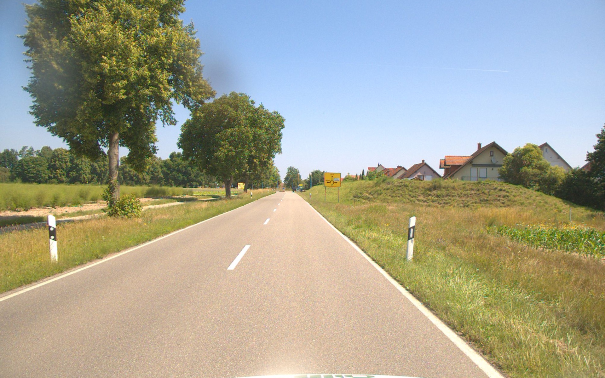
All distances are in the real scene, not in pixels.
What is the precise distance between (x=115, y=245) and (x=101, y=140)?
32.6 feet

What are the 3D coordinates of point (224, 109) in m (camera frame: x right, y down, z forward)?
(-8.98, -7.87, 55.03)

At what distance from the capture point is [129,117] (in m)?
23.4

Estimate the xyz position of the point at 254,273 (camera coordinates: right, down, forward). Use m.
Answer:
(-0.93, 1.47, 8.96)

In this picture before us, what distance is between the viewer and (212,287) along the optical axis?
25.7 ft

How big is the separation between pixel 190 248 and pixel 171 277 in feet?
14.3

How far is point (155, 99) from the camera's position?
22.3 m

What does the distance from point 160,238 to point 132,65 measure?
21.2 ft

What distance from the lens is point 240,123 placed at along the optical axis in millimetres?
55022

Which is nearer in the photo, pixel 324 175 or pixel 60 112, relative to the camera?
pixel 60 112

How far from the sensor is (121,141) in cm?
2311

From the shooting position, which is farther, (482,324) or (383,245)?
(383,245)

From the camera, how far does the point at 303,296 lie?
7.16m

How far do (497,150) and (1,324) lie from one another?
73.6 m

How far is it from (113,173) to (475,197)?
3649cm

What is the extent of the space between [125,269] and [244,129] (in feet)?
146

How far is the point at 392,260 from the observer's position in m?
10.1

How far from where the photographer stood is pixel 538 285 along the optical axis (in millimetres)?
7514

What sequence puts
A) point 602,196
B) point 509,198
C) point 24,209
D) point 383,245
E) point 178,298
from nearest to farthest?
point 178,298, point 383,245, point 24,209, point 509,198, point 602,196

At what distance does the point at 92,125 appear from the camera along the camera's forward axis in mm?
18486

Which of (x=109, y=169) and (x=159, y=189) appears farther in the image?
(x=159, y=189)

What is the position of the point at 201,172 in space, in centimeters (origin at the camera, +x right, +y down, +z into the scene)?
(-1277, -155, 6113)

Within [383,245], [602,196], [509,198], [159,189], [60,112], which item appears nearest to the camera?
[383,245]
